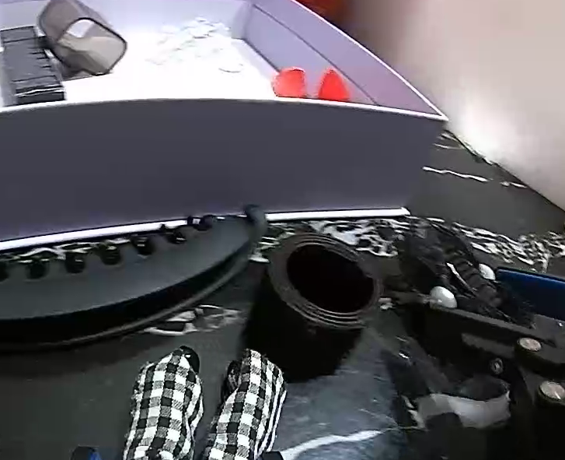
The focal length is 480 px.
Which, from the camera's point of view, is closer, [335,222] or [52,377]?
[52,377]

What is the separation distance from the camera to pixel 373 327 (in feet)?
0.590

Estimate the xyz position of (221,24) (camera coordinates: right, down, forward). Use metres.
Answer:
(-0.040, -0.167, 0.359)

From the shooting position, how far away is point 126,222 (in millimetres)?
177

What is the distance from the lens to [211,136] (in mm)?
167

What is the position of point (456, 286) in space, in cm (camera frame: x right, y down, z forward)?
(7.0, 1.9, 18.1)

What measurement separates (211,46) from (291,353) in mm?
250

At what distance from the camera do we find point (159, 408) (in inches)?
4.23

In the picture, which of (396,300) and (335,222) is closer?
(396,300)

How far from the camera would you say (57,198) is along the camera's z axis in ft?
0.511

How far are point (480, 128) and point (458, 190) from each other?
0.087m

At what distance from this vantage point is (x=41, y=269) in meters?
0.137

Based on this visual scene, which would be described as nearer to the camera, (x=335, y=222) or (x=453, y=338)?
(x=453, y=338)

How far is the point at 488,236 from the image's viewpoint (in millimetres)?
263

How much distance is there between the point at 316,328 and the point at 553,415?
0.073 metres

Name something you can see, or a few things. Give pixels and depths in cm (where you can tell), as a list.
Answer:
- black ring [322, 287]
- black toothed headband [90, 279]: 13.7 cm
- white box [160, 163]: 16.5 cm

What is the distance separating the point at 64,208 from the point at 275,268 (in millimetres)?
79

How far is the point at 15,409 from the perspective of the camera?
114mm
